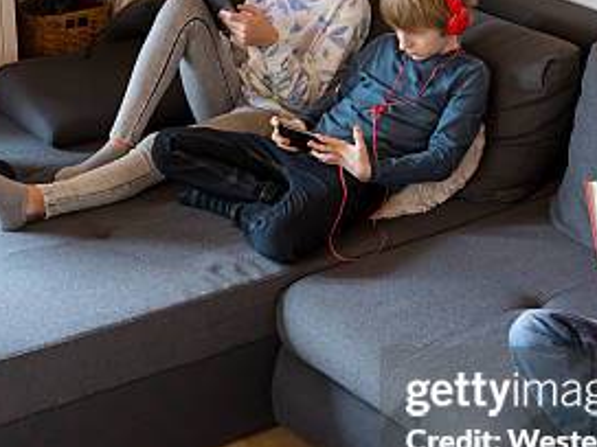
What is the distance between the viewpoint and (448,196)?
9.82ft

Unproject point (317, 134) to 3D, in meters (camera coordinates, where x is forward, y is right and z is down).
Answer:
(2.92, 0.04, -0.18)

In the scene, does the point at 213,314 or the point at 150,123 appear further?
the point at 150,123

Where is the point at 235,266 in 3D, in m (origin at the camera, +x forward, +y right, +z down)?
(2.73, -0.12, 0.08)

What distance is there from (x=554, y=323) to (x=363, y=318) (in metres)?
0.38

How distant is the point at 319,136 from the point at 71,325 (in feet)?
2.28

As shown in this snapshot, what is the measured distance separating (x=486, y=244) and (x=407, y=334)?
0.41 metres

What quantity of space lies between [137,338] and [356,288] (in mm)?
433

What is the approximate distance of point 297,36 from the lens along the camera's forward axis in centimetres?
322

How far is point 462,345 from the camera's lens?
2.49 meters

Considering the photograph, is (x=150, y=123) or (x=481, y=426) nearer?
(x=481, y=426)

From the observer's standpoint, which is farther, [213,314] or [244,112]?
[244,112]

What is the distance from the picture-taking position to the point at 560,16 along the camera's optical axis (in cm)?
313

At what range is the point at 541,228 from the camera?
2.92 metres

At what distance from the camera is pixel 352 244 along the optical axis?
2.84 m

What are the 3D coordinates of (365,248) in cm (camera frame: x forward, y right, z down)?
(282, 13, 5)

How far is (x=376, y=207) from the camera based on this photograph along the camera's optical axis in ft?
9.63

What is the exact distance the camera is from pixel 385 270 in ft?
8.98

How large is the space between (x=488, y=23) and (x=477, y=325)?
820 millimetres

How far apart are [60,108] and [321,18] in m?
0.65

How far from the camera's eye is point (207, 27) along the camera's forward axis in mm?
3165
